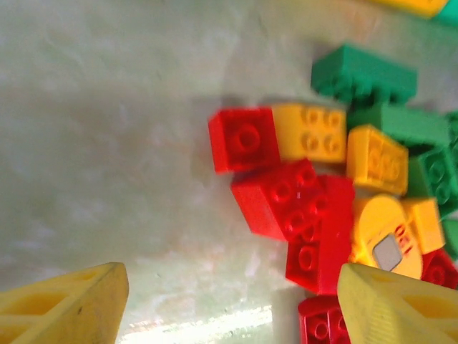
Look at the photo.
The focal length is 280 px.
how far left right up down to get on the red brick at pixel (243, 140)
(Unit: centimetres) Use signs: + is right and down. (0.5, -1.4)
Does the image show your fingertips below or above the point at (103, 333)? above
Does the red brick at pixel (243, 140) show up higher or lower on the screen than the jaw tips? higher
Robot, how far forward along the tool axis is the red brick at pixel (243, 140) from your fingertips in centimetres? 7.0
